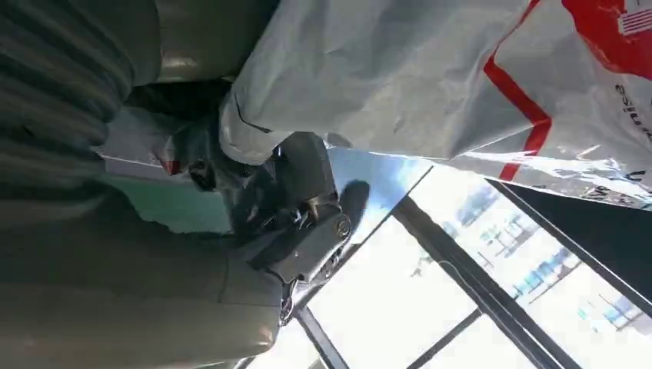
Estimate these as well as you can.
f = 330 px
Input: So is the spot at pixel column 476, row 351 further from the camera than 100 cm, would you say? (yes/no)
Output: Yes.
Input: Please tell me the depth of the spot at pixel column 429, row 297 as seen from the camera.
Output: About 241.8 cm.
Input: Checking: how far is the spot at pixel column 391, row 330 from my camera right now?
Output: About 251.3 cm.
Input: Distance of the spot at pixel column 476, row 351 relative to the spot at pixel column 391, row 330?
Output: About 59.4 cm.
